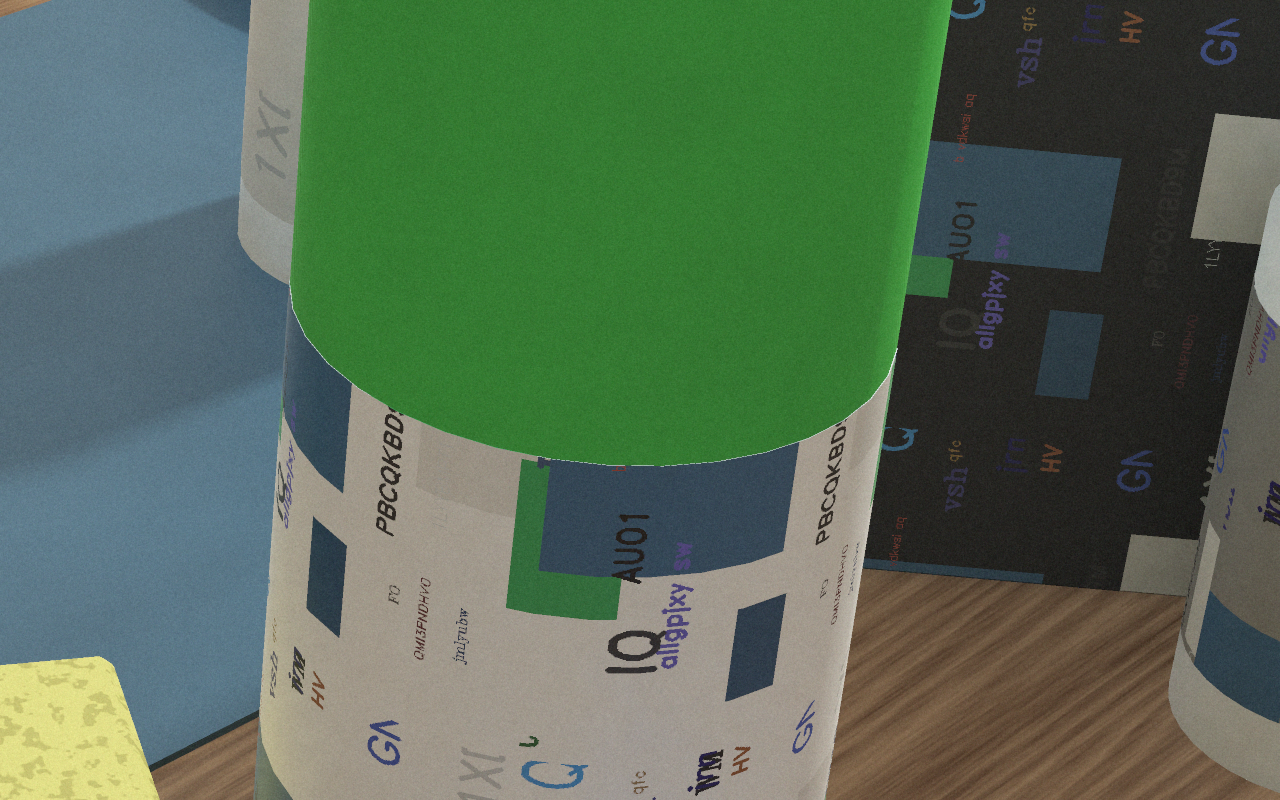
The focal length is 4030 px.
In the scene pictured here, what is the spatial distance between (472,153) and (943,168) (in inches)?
9.92

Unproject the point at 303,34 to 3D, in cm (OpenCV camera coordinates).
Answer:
(-7.1, -7.8, 85.5)

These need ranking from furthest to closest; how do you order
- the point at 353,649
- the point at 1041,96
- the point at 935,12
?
the point at 1041,96 → the point at 353,649 → the point at 935,12

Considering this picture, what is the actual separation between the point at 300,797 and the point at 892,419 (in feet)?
0.745

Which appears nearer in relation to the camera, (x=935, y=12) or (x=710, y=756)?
(x=935, y=12)

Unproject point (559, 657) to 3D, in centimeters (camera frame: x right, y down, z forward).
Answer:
(-1.1, 3.6, 56.1)

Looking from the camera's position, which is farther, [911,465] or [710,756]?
[911,465]

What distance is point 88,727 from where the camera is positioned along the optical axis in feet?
2.231

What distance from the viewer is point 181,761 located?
736 mm

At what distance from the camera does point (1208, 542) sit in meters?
0.762

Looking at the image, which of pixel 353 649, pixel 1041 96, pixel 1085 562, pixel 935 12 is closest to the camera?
pixel 935 12

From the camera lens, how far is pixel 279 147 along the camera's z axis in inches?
34.34

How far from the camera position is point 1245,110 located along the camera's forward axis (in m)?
0.758

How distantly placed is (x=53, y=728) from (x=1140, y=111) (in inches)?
9.28

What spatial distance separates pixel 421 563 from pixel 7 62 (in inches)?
17.08

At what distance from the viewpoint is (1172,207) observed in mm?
769

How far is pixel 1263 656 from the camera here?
0.753m

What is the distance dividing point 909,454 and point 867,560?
26 mm

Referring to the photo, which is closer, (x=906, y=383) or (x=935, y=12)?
(x=935, y=12)

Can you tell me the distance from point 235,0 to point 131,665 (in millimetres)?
290

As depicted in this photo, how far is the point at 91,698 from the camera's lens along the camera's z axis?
68.7cm

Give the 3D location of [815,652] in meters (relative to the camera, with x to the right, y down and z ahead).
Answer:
(0.025, 0.037, 0.584)

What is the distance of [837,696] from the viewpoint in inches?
23.69
